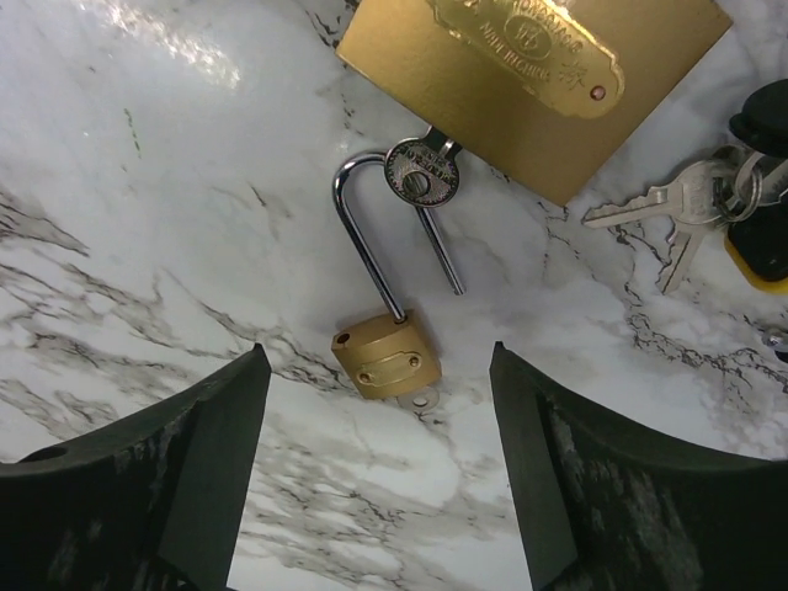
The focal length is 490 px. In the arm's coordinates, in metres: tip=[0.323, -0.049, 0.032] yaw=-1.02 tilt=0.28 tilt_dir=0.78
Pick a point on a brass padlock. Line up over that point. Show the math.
Brass padlock: pixel (387, 353)
Going straight down, the gripper lands at: (380, 344)
Error right in the picture ≈ 0.002 m
Error up in the picture ≈ -0.005 m
Picture right, in the arm's axes = (cos(yaw), sin(yaw)) = (cos(-1.02), sin(-1.02)) = (0.523, -0.852)
Picture up, in the arm's axes = (-sin(yaw), cos(yaw)) = (0.852, 0.523)
Move = error right × picture right + error up × picture up = 0.002 × (0.523, -0.852) + (-0.005) × (0.852, 0.523) = (-0.003, -0.004) m
Goal = tip + move = (0.323, -0.049) + (-0.003, -0.004) = (0.320, -0.053) m
Distance to move = √((-0.003)² + (-0.004)²) = 0.005 m
Lined up already (within 0.02 m)? 0.005 < 0.02, so yes
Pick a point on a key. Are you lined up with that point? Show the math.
Key: pixel (422, 172)
Going straight down, the gripper lands at: (380, 344)
Error right in the picture ≈ 0.013 m
Error up in the picture ≈ 0.057 m
Picture right, in the arm's axes = (cos(yaw), sin(yaw)) = (cos(-1.02), sin(-1.02)) = (0.523, -0.852)
Picture up, in the arm's axes = (-sin(yaw), cos(yaw)) = (0.852, 0.523)
Move = error right × picture right + error up × picture up = 0.013 × (0.523, -0.852) + 0.057 × (0.852, 0.523) = (0.055, 0.019) m
Goal = tip + move = (0.323, -0.049) + (0.055, 0.019) = (0.378, -0.030) m
Distance to move = √(0.055² + 0.019²) = 0.058 m
Lined up (within 0.02 m)? 0.058 ≥ 0.02, so no
